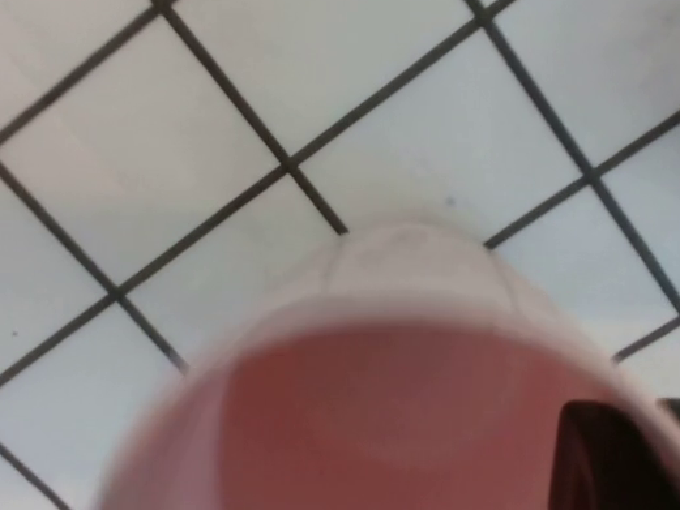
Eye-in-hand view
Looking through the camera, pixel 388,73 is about 19 cm away.
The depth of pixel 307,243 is 20 cm.
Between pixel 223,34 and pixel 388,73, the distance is 4 cm.
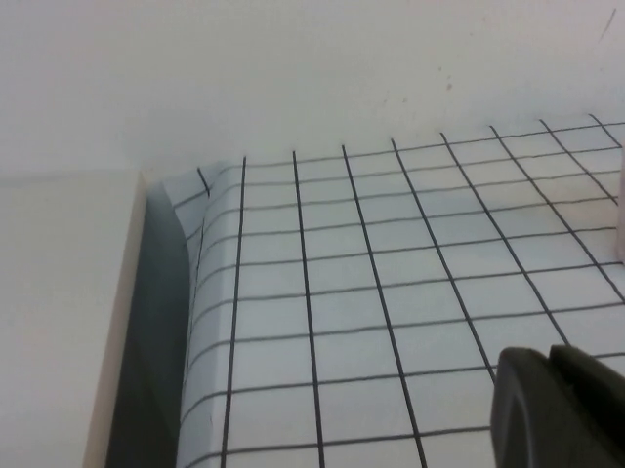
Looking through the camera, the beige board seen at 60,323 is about 45 cm away.
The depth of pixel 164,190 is 64 cm.
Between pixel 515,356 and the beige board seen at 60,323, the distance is 41 cm.
